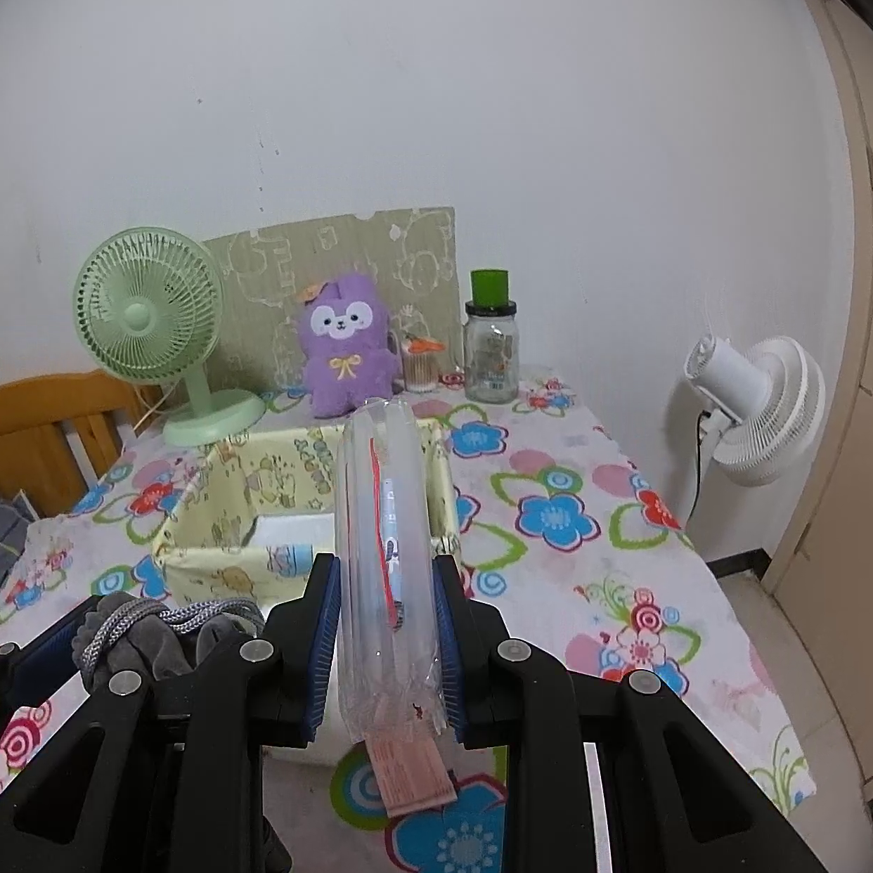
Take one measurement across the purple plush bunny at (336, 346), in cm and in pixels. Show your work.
Real span: about 12.2 cm
Opposite edges: (305, 354), (387, 333)
Span in the image = sqrt((387 - 305)^2 + (354 - 333)^2) = 85 px
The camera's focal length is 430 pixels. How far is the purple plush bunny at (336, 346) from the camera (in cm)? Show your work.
Distance = focal length * real span / span in the image = 430 * 12.2 / 85 = 61.7 cm
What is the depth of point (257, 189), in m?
0.572
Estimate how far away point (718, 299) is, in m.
0.624
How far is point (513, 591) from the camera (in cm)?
31.4
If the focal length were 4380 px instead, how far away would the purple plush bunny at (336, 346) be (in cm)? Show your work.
Distance = focal length * real span / span in the image = 4380 * 12.2 / 85 = 628.7 cm
